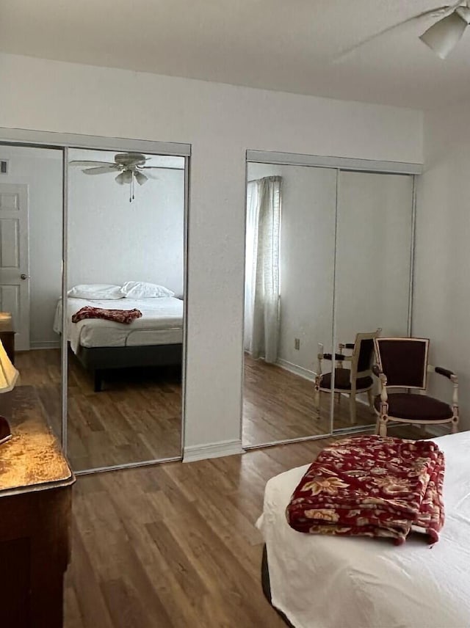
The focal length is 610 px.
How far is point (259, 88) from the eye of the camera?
4.03 meters

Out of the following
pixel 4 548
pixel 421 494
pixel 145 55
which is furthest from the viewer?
pixel 145 55

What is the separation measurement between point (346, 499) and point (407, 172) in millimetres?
3397

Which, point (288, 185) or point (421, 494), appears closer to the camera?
point (421, 494)

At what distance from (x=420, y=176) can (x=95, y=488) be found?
10.8 feet

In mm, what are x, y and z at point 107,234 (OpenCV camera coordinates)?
(-788, -493, 3795)

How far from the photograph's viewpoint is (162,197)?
389 centimetres

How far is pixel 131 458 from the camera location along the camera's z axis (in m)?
3.95

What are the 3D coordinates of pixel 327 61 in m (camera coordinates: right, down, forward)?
(0.52, -1.42, 3.44)

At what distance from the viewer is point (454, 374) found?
427cm

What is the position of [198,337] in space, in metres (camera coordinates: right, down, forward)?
(-0.24, 0.15, 4.04)

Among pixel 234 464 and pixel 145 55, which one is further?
pixel 234 464

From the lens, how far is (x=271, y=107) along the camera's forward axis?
13.5 feet

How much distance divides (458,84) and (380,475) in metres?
2.83

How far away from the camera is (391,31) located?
2.97 m

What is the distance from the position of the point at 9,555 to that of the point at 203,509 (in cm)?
180

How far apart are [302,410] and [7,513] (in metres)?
3.15

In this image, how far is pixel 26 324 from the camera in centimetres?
368

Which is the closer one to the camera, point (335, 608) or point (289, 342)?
point (335, 608)

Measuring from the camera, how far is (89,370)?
12.7ft

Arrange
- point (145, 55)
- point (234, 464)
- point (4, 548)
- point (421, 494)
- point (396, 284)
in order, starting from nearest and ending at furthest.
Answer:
point (4, 548)
point (421, 494)
point (145, 55)
point (234, 464)
point (396, 284)

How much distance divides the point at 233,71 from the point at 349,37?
32.6 inches

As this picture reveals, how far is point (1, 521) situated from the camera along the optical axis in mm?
1598
